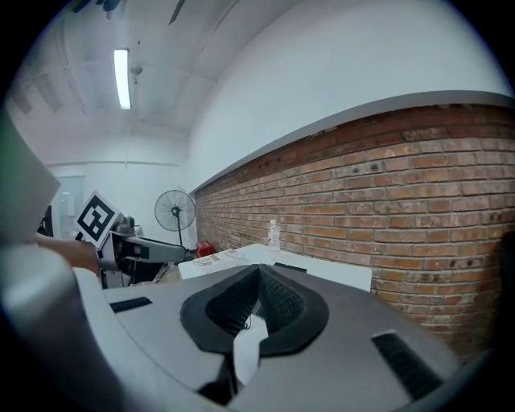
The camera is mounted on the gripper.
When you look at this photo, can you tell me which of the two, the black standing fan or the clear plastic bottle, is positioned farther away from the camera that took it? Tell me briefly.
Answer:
The black standing fan.
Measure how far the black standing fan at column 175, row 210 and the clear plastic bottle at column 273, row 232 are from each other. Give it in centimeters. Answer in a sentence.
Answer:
I get 223.6 centimetres.
